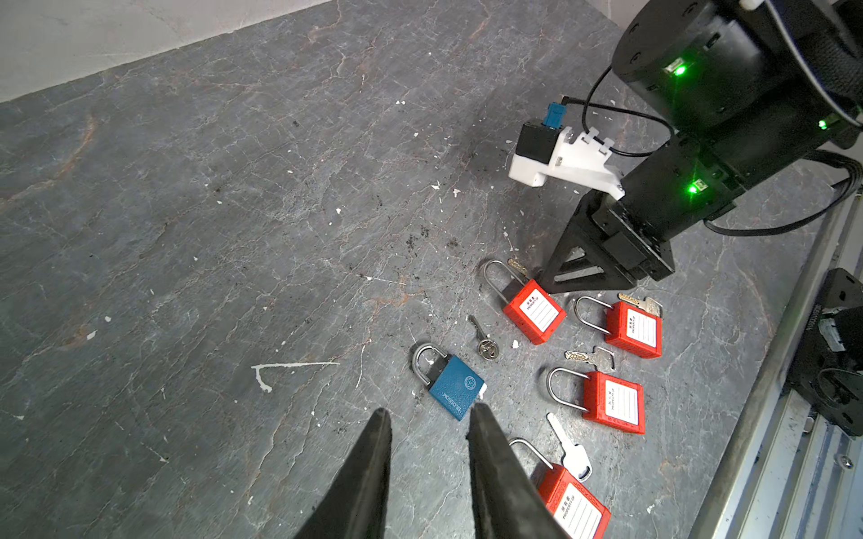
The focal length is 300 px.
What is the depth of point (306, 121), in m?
0.36
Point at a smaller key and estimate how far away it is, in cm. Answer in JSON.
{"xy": [487, 349], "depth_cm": 28.4}
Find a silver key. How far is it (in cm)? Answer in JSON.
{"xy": [576, 463], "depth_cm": 25.8}
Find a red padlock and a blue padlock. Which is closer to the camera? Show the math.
Red padlock: pixel (537, 315), depth ≈ 28.6 cm
Blue padlock: pixel (456, 388), depth ≈ 25.4 cm
Comparison: 25.4 < 28.6
Answer: blue padlock
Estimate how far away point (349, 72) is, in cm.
40.1
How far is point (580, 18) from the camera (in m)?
0.55
